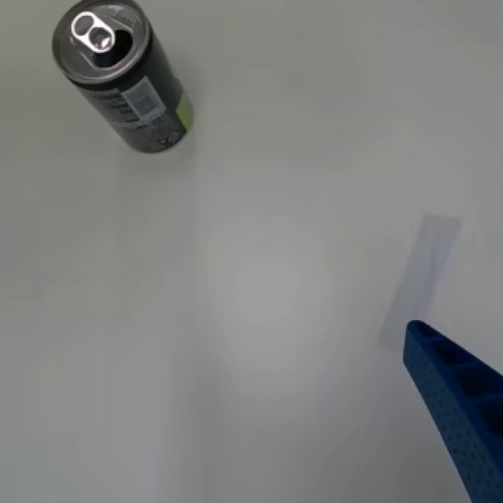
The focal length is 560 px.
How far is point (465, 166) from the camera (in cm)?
33.4
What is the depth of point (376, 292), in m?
0.325
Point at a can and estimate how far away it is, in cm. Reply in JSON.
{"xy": [125, 79], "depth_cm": 28.5}
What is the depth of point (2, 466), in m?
0.341
